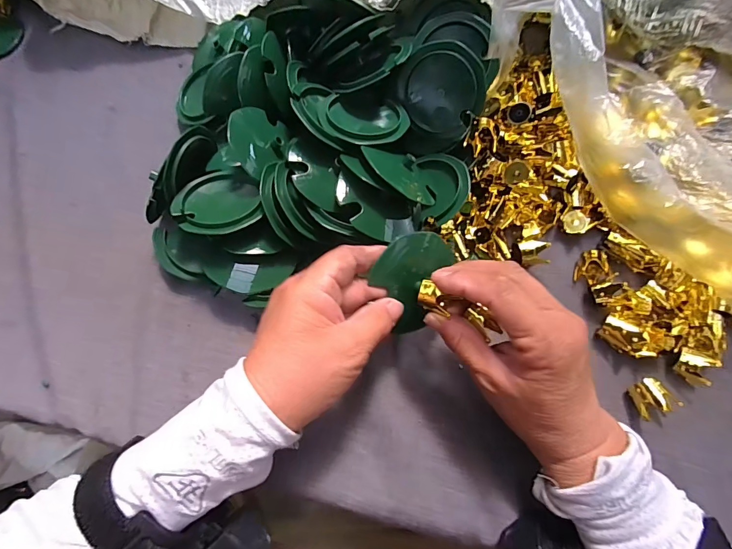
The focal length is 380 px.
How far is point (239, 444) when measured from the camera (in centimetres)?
19.8

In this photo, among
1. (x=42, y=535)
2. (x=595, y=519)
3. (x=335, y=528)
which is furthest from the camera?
(x=335, y=528)

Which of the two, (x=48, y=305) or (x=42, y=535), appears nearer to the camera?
(x=42, y=535)

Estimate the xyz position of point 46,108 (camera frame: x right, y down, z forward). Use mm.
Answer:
(-332, -173, 395)

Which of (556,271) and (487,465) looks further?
(556,271)

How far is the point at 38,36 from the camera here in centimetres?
43.5

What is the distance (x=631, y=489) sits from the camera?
21.8 centimetres

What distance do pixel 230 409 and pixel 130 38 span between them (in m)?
0.45

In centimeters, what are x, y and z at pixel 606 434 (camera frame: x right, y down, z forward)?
(14.7, 9.8, 23.6)

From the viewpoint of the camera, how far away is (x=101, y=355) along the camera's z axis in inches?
11.92

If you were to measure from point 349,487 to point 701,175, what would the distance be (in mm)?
346

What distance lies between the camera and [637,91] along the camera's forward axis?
13.52 inches

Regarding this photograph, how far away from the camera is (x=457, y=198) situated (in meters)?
0.32

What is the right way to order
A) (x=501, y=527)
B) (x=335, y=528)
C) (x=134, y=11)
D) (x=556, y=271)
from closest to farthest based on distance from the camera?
(x=501, y=527) → (x=556, y=271) → (x=335, y=528) → (x=134, y=11)

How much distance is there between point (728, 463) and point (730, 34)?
0.38 meters

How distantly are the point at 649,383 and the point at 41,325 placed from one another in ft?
1.58

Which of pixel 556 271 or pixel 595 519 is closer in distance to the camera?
pixel 595 519

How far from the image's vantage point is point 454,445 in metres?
0.29

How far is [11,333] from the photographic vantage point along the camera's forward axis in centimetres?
30.5

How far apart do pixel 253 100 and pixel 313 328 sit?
219 mm

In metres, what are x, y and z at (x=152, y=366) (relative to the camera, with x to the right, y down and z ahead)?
(-0.167, 0.072, 0.302)

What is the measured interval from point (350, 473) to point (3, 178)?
411 millimetres

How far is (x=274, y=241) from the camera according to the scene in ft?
0.99
